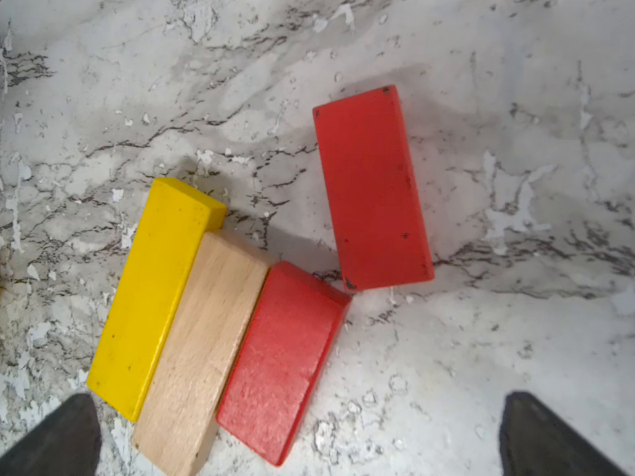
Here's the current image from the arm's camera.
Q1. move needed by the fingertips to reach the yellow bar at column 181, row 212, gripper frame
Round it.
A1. Left: 4 cm, up: 1 cm, forward: 8 cm

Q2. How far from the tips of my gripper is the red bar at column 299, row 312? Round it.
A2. Approximately 5 cm

